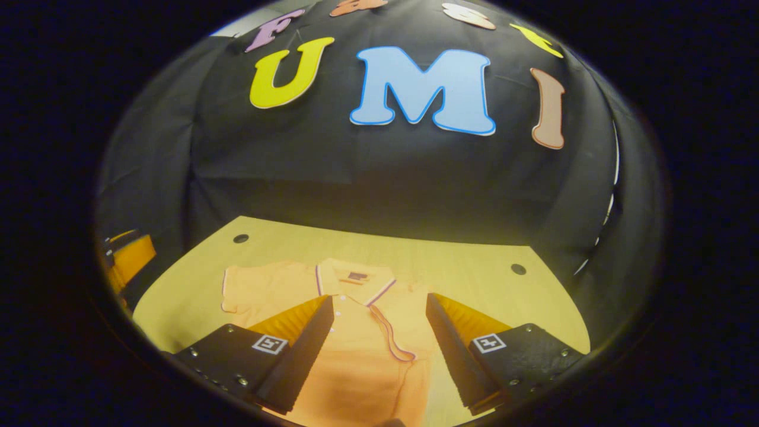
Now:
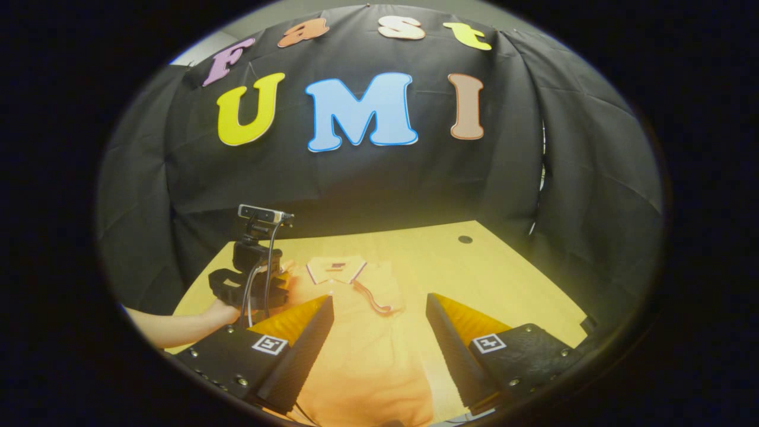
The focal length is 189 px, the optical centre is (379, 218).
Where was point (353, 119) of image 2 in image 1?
[414, 92]
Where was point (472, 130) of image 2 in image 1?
[553, 137]
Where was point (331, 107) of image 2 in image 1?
[387, 74]
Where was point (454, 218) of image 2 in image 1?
[510, 240]
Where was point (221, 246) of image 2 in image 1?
[231, 218]
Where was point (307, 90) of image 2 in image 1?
[359, 55]
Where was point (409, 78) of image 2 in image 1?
[487, 60]
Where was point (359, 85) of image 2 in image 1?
[423, 56]
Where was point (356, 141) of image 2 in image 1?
[413, 118]
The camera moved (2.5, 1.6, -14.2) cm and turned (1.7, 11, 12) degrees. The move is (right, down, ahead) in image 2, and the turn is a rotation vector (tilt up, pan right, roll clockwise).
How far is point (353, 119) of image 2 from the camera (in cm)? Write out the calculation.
In image 1: (414, 92)
Lens distortion: too large to triangulate
Depth ≈ 49.3 cm
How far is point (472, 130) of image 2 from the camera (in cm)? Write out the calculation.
In image 1: (553, 137)
Lens distortion: too large to triangulate
Depth ≈ 52.0 cm
